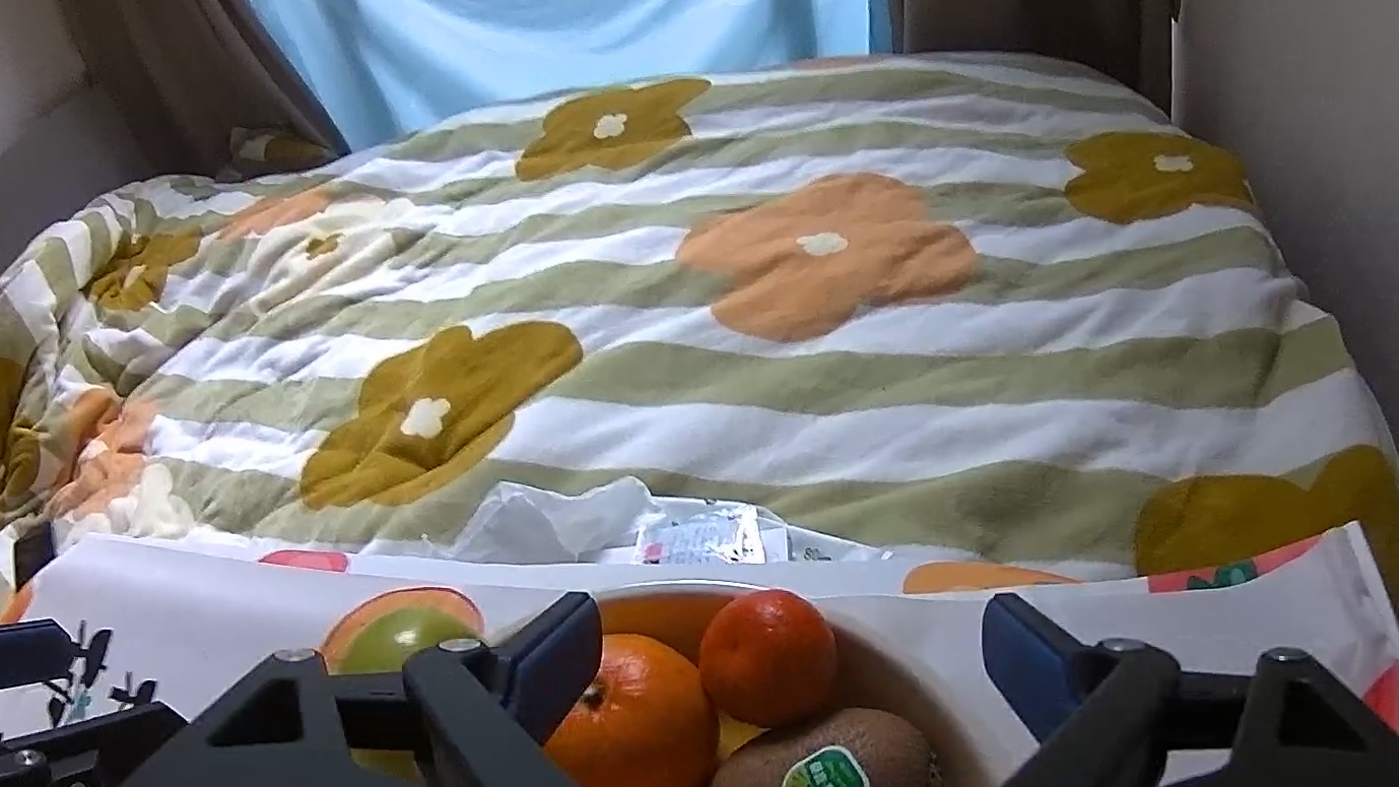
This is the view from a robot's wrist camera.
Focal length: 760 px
Input: how far away is the small tangerine from the camera in this shot
Output: around 19.4 cm
Input: Planning a pinch grasp on the small tangerine: how wide is it?
Output: around 3.9 cm
Input: Need to know the nearer one: the white bowl or the stickered kiwi.
Output: the stickered kiwi
